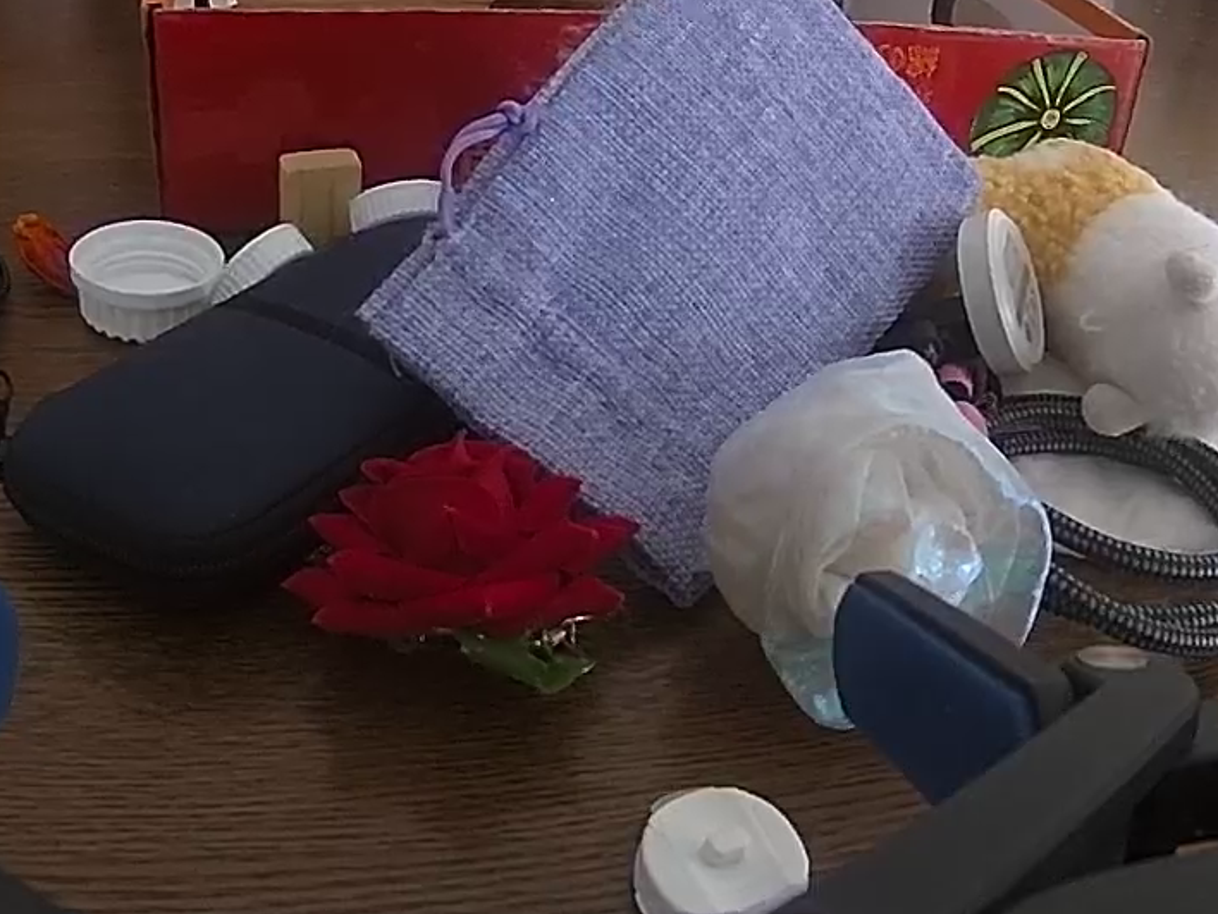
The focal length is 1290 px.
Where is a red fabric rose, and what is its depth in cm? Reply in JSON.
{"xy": [458, 536], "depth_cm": 21.4}
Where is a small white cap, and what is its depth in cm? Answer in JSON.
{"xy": [716, 854], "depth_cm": 18.3}
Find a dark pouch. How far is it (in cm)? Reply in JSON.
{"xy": [181, 467], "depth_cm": 24.1}
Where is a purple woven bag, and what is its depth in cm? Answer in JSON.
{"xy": [726, 195], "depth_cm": 27.3}
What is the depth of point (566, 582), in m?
0.217
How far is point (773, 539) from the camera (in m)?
0.208
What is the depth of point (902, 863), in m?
0.067
